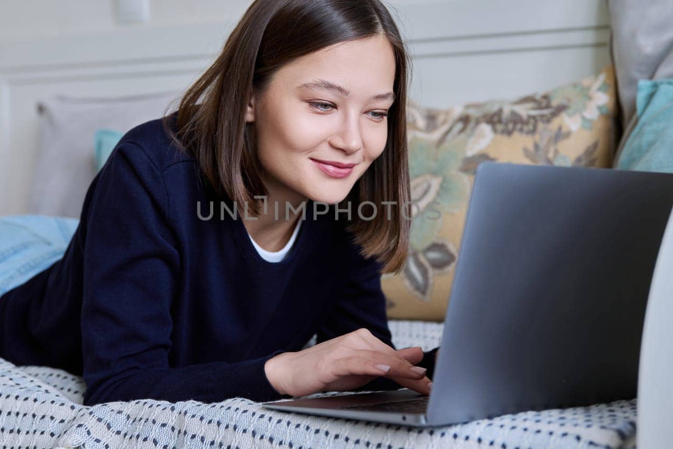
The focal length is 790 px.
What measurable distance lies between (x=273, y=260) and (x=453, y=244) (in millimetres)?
418

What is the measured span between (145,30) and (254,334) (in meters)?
1.19

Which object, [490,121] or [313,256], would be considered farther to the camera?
[490,121]

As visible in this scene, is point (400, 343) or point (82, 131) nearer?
point (400, 343)

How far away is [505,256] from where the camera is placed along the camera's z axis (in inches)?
21.0

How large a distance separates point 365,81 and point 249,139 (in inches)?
6.3

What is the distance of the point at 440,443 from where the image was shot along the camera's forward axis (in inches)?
22.4

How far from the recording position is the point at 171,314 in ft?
3.07

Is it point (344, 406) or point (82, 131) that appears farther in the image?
point (82, 131)

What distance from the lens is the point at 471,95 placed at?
5.47 ft

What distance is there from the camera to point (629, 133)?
1.29 m

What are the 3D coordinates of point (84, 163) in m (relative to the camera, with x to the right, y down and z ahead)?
(-0.60, -0.14, 1.84)

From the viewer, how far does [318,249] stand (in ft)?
3.55

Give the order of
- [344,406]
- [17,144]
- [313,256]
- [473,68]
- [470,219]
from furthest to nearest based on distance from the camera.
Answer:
[17,144]
[473,68]
[313,256]
[344,406]
[470,219]

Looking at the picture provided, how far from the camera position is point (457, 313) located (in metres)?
0.52

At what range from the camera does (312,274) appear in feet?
3.55

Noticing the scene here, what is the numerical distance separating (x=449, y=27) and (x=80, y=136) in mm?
900

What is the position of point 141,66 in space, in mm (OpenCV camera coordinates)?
(-499, -406, 1998)

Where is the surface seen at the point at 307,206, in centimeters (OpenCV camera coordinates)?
(-4, -3, 108)

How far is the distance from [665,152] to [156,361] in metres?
0.72

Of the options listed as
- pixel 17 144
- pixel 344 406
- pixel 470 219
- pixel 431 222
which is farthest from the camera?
pixel 17 144

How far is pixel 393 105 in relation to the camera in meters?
0.98

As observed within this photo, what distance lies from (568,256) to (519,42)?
1.13 meters
